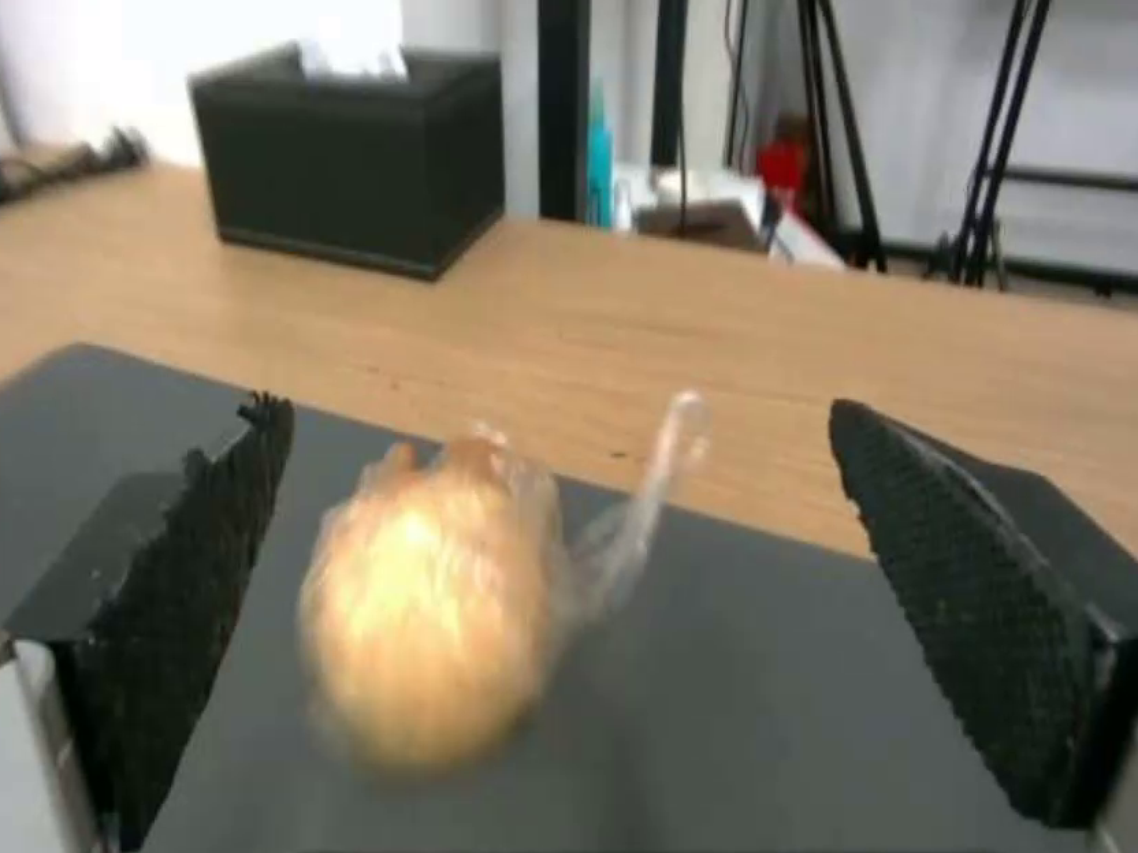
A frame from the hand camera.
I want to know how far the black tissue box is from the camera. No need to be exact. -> Approximately 0.44 m
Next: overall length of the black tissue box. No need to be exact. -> Approximately 0.22 m
